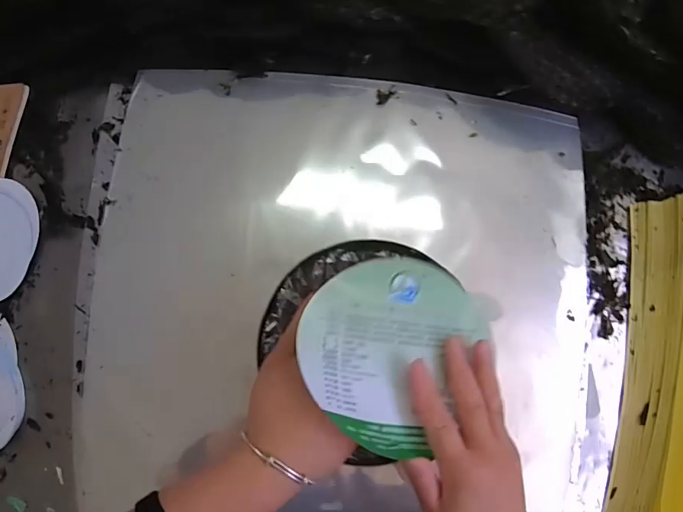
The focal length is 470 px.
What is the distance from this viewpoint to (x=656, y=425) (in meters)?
0.429

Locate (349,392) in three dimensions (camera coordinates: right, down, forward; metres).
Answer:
(0.005, 0.093, 0.311)

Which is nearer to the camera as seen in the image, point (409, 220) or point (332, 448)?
point (332, 448)

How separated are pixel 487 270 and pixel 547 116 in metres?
0.192

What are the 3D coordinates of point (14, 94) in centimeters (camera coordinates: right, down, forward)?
(-38.2, -19.0, 42.8)

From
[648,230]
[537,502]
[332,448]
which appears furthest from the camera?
[648,230]

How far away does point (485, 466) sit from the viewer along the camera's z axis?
30.0 cm

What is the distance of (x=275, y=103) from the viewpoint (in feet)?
1.469

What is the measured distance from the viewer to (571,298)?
17.71 inches

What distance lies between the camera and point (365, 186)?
44.4cm

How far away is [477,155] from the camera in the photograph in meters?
0.465

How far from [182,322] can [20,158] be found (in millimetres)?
282

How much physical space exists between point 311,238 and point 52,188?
28.8 cm

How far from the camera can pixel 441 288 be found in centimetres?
35.6

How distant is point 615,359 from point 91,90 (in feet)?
2.157

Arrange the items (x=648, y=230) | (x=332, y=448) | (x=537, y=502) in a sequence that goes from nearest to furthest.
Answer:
1. (x=332, y=448)
2. (x=537, y=502)
3. (x=648, y=230)

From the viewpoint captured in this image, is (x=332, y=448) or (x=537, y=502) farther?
(x=537, y=502)

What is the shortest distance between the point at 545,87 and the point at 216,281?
0.365m

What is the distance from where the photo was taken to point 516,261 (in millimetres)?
451

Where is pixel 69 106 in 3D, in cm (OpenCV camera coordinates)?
(-30.6, -17.0, 44.8)

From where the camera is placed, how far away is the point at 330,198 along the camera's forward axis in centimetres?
44.0

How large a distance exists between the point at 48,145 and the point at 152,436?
0.333 m
